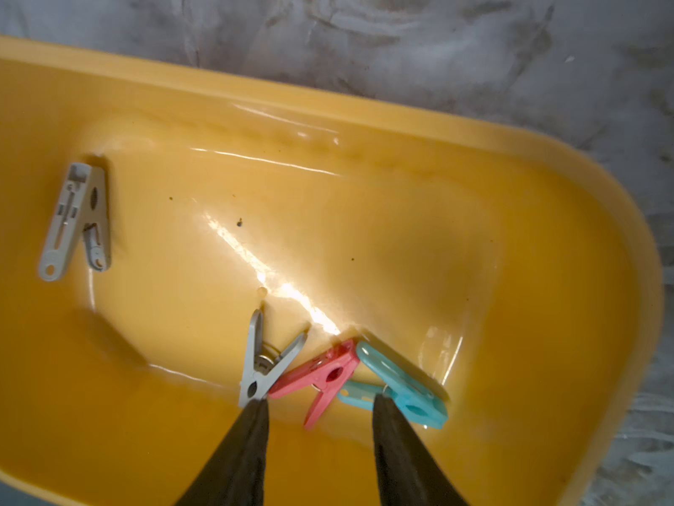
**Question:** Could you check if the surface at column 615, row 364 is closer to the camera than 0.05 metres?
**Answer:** no

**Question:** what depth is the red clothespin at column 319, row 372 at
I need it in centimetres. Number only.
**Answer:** 14.7

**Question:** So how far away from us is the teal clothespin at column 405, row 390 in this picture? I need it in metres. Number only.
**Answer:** 0.145

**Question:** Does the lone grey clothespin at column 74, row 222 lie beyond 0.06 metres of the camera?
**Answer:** yes

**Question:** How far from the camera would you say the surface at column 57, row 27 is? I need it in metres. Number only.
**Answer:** 0.134

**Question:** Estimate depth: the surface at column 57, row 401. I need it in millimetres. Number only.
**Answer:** 137

